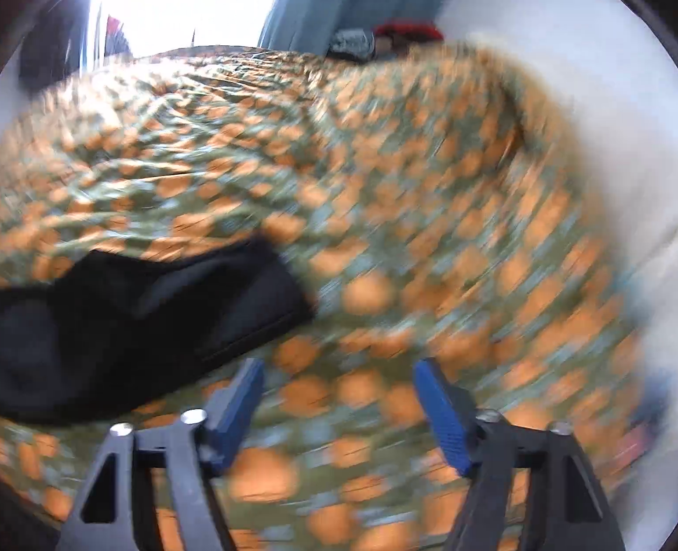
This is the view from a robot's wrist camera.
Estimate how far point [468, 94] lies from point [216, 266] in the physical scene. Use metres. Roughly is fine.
Roughly 0.59 metres

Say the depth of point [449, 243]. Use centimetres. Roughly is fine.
Roughly 36 centimetres

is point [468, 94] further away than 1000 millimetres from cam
No

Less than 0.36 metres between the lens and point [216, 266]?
Yes

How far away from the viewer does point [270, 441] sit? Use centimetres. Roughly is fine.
Roughly 18 centimetres

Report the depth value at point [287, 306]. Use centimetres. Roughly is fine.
Roughly 24 centimetres

